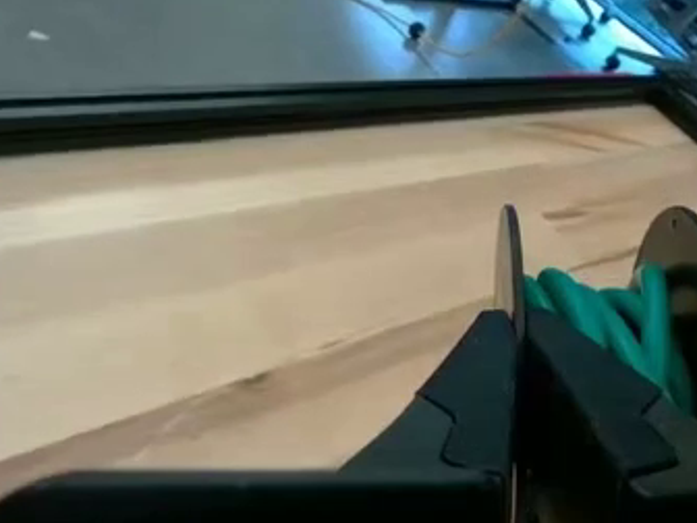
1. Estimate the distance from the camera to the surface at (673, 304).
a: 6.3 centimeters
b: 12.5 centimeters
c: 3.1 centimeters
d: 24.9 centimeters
b
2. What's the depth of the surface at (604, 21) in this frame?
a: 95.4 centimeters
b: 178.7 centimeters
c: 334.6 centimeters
c
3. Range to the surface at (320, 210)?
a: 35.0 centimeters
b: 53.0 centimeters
a
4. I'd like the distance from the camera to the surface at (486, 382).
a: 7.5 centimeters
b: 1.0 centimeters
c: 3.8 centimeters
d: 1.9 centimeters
a
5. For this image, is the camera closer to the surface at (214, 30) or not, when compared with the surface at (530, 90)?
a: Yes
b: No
b
